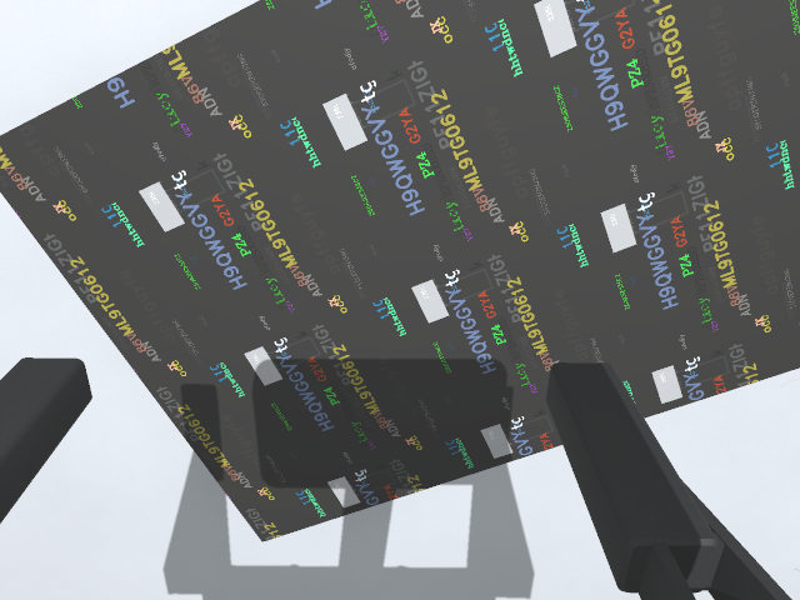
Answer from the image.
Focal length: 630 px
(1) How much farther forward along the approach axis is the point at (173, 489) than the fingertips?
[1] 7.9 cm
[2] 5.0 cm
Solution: [1]
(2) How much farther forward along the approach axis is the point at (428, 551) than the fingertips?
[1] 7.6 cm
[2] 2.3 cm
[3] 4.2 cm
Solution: [1]
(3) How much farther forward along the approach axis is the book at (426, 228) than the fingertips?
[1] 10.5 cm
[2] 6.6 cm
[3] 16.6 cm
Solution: [2]
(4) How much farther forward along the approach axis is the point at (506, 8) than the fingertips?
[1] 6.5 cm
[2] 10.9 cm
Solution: [1]
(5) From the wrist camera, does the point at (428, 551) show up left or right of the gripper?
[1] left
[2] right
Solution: [2]
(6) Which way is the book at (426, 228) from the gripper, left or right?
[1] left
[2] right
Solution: [2]
